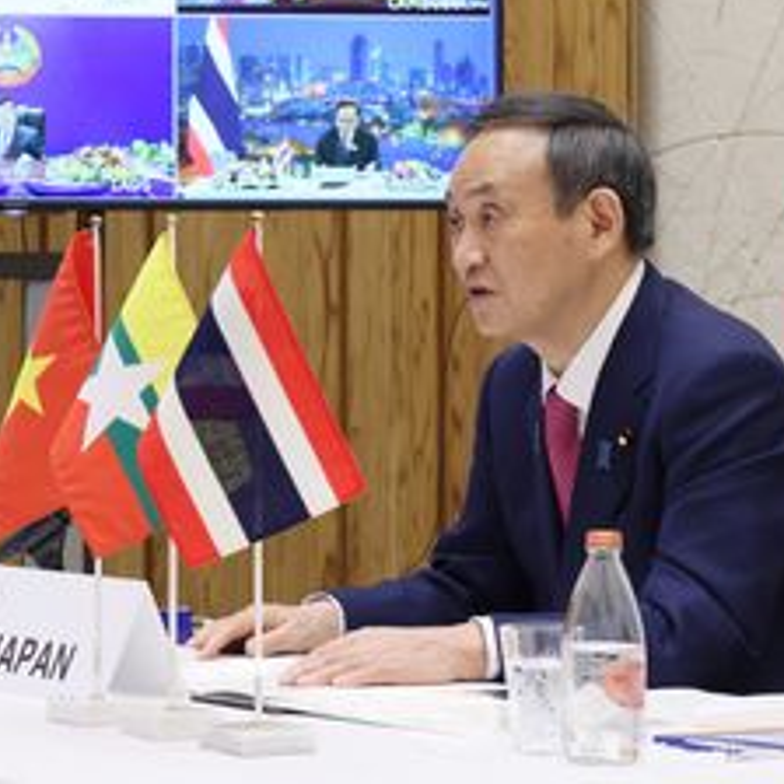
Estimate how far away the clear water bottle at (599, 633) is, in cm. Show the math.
Endpoints: (605, 529), (604, 764)
True span ≈ 17.5 cm
Span in pixels = √((605 - 604)² + (764 - 529)²) = 235 px
Focal length ≈ 4610 px
Depth = focal length · true span / span in pixels = 4610 · 17.5 / 235 = 343.3 cm
